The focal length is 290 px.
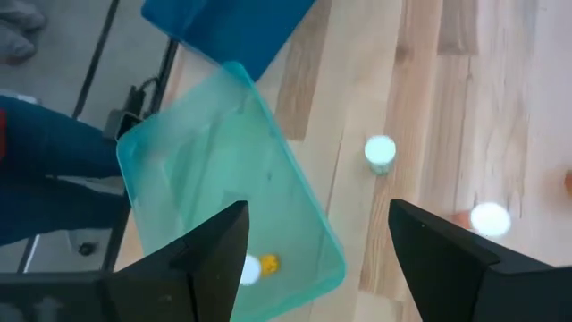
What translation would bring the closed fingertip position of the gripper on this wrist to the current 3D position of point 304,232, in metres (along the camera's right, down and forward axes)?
(0.007, 0.060, 0.213)

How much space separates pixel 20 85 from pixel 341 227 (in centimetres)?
269.5

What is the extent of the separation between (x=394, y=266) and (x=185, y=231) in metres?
0.25

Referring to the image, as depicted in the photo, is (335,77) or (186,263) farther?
(335,77)

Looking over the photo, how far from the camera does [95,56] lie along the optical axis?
1.85 metres

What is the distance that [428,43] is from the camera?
32.9 cm

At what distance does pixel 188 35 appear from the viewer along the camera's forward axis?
1.471 ft

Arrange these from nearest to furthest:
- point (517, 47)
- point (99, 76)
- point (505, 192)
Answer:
point (505, 192)
point (517, 47)
point (99, 76)

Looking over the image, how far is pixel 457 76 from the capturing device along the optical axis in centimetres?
31.1

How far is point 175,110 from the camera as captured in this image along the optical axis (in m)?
0.35

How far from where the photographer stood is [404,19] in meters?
0.35

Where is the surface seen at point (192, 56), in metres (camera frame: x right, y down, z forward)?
(-0.146, -0.158, 0.436)

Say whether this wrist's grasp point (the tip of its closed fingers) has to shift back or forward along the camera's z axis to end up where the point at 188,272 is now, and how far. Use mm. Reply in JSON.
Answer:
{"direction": "back", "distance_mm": 46}

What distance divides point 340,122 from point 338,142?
0.083 feet

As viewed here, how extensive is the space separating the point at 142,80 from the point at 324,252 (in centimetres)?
172.3

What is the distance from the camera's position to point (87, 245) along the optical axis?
1498mm

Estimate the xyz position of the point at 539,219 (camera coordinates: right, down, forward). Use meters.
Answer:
(0.227, 0.053, 0.259)

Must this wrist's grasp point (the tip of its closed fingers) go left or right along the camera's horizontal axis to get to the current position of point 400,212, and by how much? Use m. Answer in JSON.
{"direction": "right", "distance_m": 0.025}

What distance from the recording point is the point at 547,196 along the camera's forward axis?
0.26 m

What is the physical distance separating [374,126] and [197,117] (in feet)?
0.74

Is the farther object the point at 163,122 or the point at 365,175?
the point at 163,122

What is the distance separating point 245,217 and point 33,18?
2.81 m

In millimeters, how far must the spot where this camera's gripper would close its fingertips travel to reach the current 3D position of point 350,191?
216

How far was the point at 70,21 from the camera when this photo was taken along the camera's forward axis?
2.03m

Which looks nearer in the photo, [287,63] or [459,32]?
[459,32]

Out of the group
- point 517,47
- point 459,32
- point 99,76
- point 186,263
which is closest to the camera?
point 186,263

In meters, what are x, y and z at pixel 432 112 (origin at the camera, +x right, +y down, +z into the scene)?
(0.154, -0.053, 0.310)
